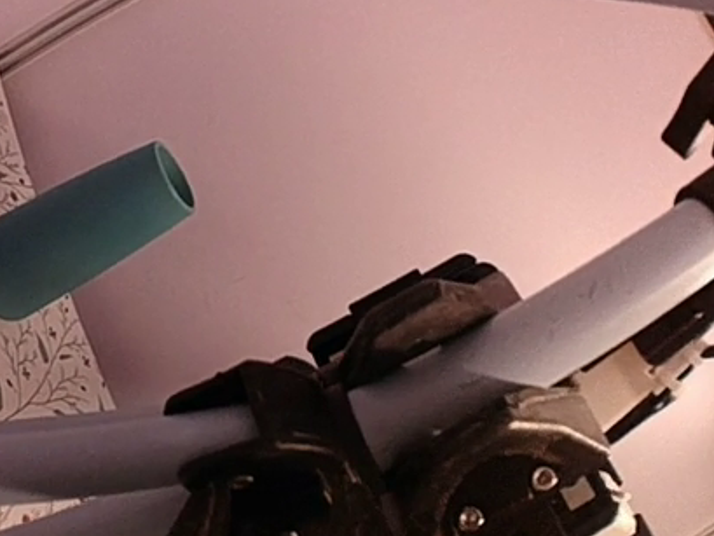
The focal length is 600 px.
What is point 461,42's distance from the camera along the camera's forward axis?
71.6 cm

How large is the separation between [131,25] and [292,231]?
14.28 inches

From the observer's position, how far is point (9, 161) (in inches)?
24.49

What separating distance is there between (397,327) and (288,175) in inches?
24.53

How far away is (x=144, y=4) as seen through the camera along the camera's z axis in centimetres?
72.0

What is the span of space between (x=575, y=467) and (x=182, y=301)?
62.7 centimetres

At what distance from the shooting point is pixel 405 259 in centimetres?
70.9

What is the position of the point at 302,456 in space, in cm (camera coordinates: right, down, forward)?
(-0.8, 3.1, 9.3)

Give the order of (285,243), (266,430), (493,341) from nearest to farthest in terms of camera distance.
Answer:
(266,430) < (493,341) < (285,243)

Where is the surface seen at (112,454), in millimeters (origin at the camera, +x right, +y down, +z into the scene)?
(-40, 32, 91)

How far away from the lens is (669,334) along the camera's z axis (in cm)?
15.5

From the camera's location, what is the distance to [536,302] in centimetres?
11.8

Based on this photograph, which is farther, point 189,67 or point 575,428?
point 189,67

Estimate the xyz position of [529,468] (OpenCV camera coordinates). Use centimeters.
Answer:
(4.4, 5.1, 14.2)

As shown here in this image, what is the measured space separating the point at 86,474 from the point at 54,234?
0.424 meters

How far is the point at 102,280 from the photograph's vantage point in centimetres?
70.6

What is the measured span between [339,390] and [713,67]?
12.7 cm

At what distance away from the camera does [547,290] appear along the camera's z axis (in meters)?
0.120

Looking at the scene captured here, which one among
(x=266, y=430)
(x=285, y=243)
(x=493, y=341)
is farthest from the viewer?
(x=285, y=243)

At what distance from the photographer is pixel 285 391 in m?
0.101

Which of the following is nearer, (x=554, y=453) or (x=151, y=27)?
(x=554, y=453)

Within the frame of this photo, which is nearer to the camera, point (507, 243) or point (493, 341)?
point (493, 341)

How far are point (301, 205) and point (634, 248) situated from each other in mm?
609
